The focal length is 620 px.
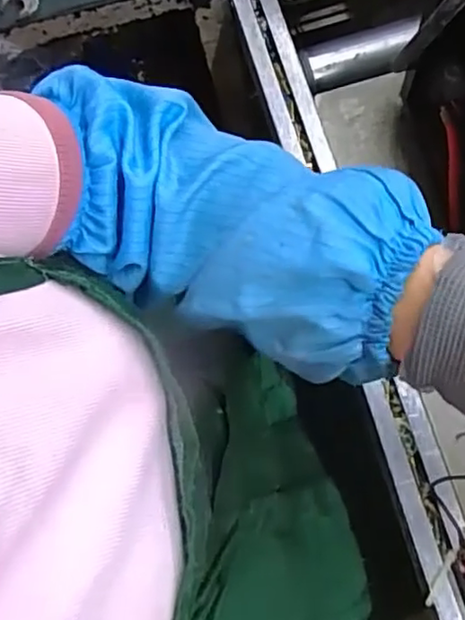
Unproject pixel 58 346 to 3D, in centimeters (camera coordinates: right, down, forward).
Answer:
(-6.7, 1.2, 25.9)

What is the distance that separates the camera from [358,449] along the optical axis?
109.0cm

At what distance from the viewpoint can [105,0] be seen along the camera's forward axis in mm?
529

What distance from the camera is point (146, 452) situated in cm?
28.5

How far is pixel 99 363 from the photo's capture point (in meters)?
0.272

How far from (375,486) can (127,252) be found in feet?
2.928

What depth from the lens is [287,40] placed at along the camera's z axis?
54.0cm

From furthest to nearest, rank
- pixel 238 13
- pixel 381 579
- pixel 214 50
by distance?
1. pixel 381 579
2. pixel 214 50
3. pixel 238 13

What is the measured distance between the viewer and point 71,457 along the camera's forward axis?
0.250 metres

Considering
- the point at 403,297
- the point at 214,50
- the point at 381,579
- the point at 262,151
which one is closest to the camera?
the point at 403,297

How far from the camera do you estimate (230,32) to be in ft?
1.972

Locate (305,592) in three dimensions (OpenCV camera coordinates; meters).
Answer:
(0.067, 0.235, 0.576)

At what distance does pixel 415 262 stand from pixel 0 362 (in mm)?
160

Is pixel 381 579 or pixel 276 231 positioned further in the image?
pixel 381 579

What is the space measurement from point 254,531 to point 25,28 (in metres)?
0.477

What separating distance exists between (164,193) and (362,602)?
45.2 cm

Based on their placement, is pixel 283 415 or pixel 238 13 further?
pixel 283 415

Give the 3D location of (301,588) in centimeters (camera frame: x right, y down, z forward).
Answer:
(6.3, 23.1, 57.5)

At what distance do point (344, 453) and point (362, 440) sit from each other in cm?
4.0

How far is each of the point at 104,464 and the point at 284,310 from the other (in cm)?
9.2

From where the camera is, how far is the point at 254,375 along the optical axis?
63.0 centimetres

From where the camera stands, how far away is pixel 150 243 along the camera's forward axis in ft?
0.986

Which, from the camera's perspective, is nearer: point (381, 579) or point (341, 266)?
point (341, 266)
